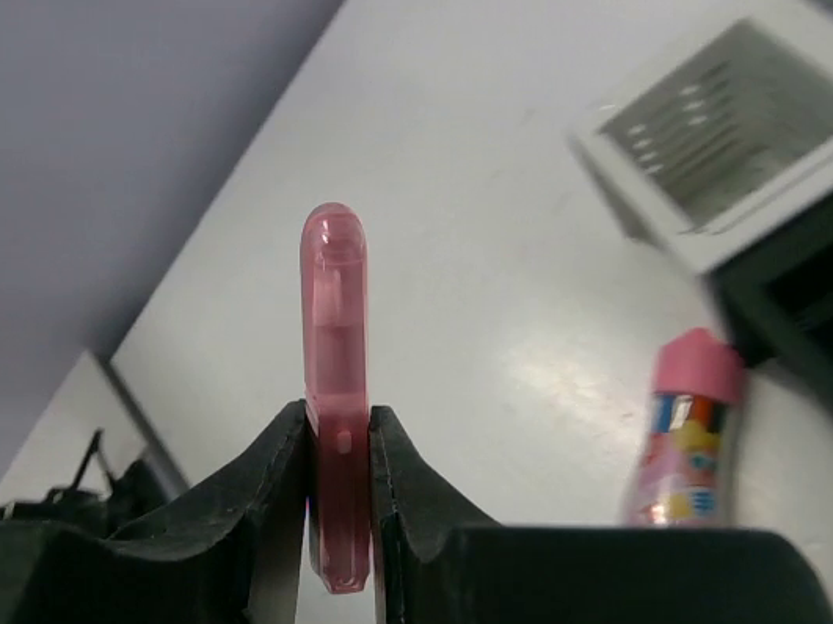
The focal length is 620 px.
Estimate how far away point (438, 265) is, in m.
0.49
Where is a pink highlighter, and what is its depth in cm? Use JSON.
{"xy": [334, 246], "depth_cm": 11.4}
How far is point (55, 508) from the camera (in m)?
0.46
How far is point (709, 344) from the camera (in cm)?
32.3
